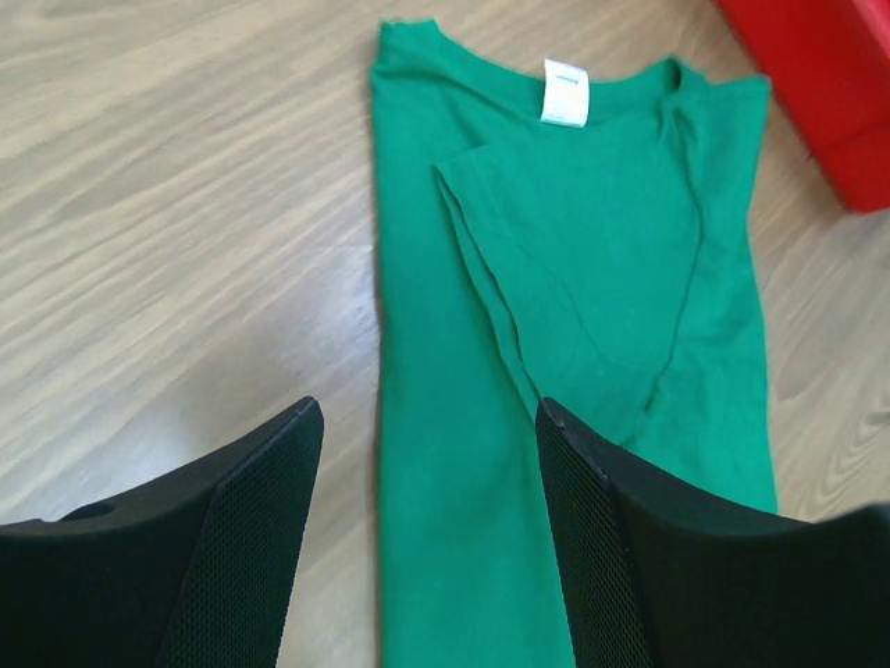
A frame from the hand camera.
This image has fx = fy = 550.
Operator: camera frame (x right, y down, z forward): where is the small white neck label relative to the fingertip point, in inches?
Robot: (2.9, -6.4, 6.1)
